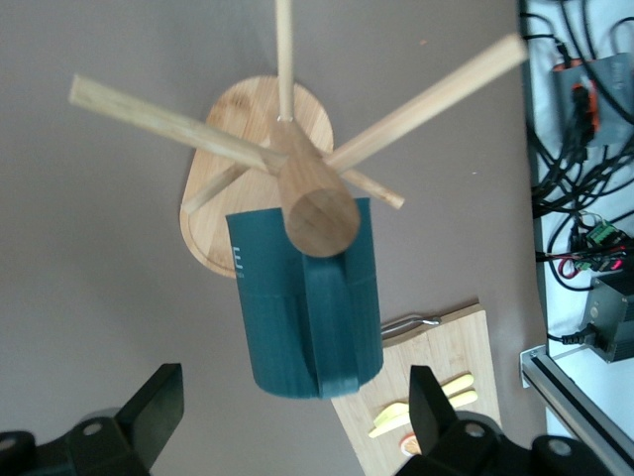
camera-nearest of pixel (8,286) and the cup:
the cup
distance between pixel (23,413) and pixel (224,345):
269mm
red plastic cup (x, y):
not found
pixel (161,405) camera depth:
131mm
